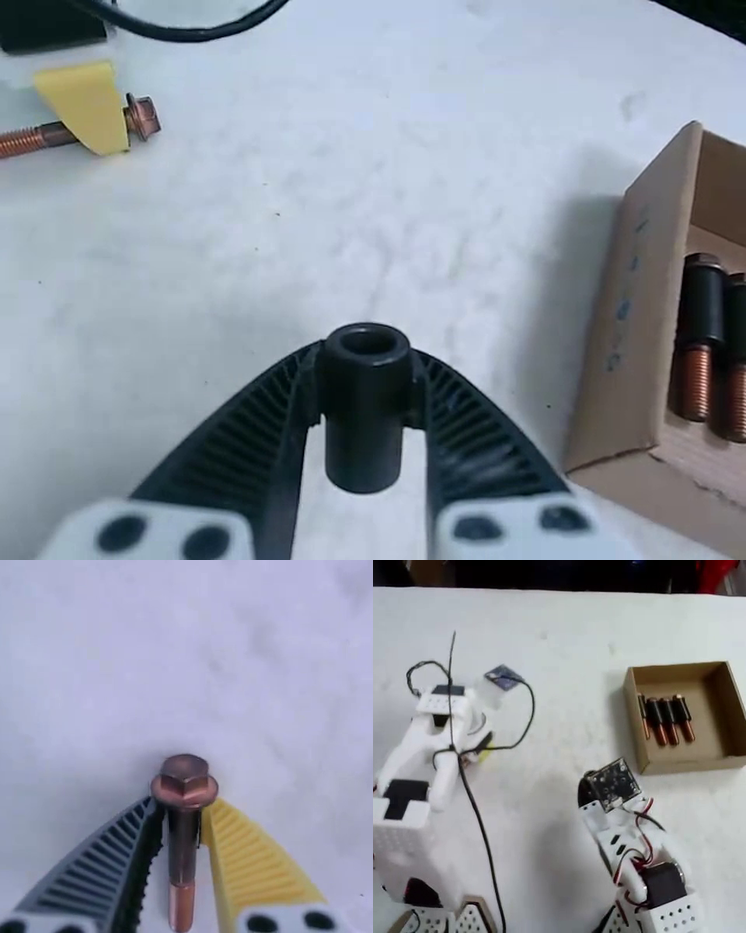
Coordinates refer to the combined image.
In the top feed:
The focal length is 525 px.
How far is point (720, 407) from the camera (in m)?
0.211
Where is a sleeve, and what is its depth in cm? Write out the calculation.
Pixel: (364, 408)
Edges: (359, 493), (370, 323)
Size in pixels = √((370 - 359)² + (493 - 323)²) = 170 px
Real size ≈ 4.2 cm
Distance = focal length · real size / size in pixels = 525 · 4.2 / 170 = 13.0 cm
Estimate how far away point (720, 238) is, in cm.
26.2
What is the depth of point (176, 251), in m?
0.212
